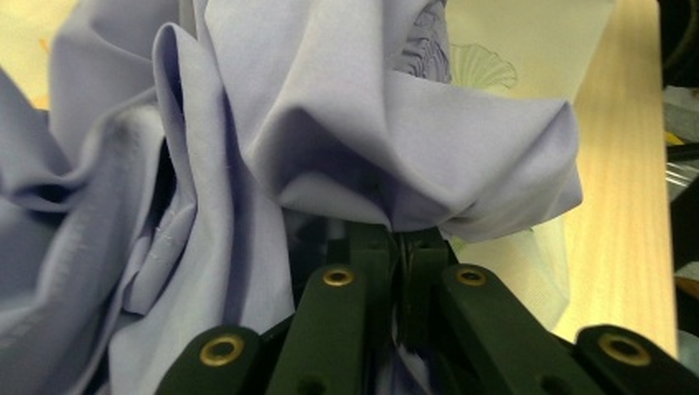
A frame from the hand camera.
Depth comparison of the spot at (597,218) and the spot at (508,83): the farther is the spot at (508,83).
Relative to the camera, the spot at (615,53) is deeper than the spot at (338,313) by 197 millimeters.
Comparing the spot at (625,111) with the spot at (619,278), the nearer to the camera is the spot at (619,278).
